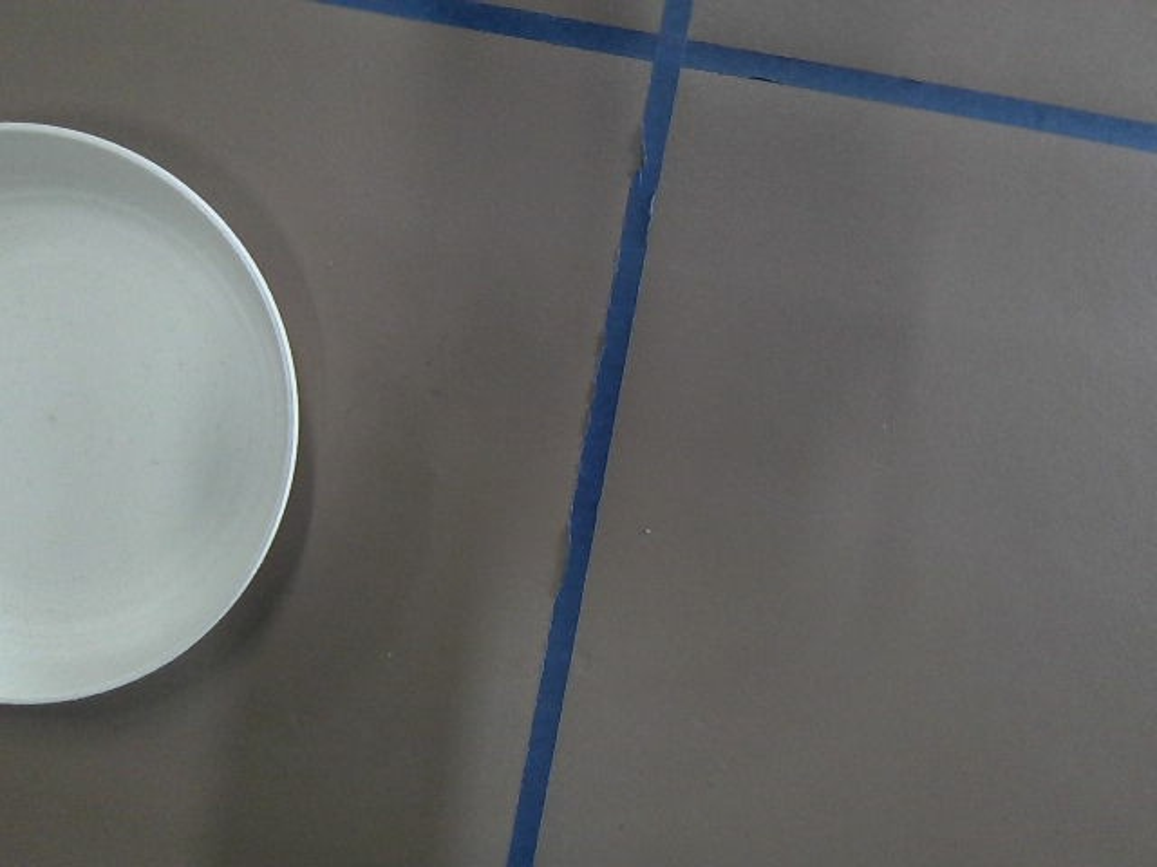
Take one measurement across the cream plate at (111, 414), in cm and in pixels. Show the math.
True size ≈ 18.4 cm
Edge pixels: (150, 161), (150, 672)
Size in the image = 672 - 161 = 511 px
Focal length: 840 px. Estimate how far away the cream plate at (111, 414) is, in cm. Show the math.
Depth = focal length · true size / size in the image = 840 · 18.4 / 511 = 30.2 cm
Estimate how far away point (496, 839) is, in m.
0.326
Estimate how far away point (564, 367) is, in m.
0.315
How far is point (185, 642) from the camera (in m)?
0.305
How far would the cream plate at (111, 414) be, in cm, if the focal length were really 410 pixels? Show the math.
Depth = focal length · true size / size in the image = 410 · 18.4 / 511 = 14.8 cm
